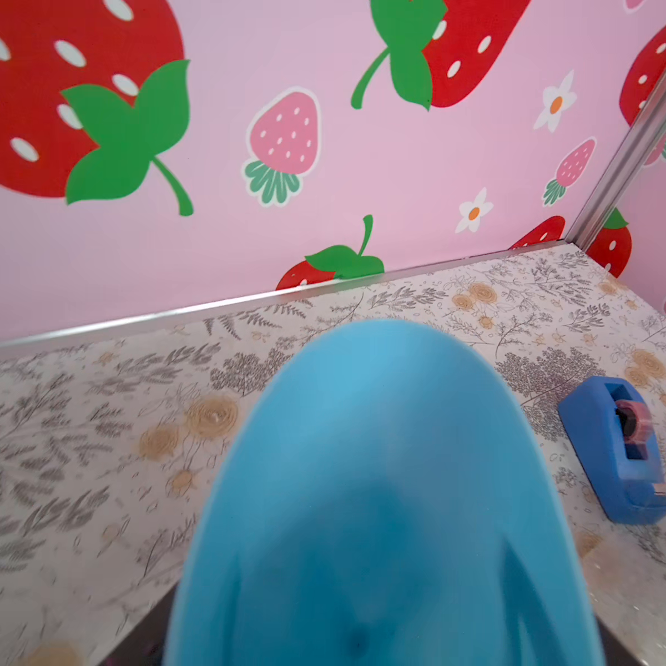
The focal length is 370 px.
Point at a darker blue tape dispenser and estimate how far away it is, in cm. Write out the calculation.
Pixel: (621, 449)
Edges: (583, 468), (655, 435)
Apparent size = √((655 − 583)² + (468 − 435)²) = 79 px
Physical size ≈ 6.5 cm
Distance from the camera = focal length × physical size / apparent size = 370 × 6.5 / 79 = 30.4 cm
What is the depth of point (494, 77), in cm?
38.6
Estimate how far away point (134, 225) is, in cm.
31.2
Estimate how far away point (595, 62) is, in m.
0.439
